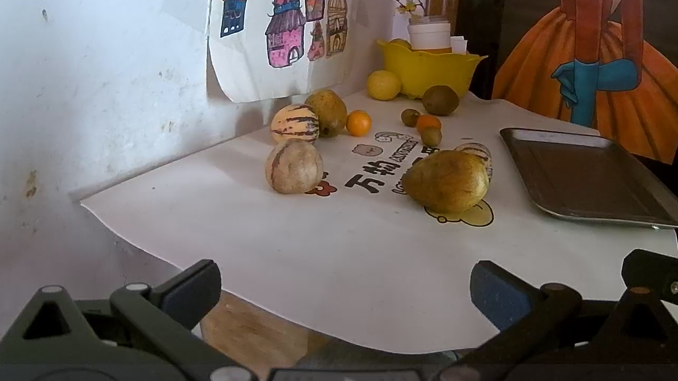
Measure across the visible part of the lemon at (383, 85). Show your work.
Physical span ≈ 6.2 cm
Opposite edges: (366, 85), (401, 85)
Apparent span = 401 − 366 = 35 px
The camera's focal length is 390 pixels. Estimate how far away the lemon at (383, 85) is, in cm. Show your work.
Distance from the camera = focal length × physical span / apparent span = 390 × 6.2 / 35 = 69.1 cm
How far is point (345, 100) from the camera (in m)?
0.668
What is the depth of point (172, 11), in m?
0.307
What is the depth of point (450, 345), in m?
0.184
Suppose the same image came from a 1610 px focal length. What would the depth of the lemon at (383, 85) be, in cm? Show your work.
Distance from the camera = focal length × physical span / apparent span = 1610 × 6.2 / 35 = 285.2 cm
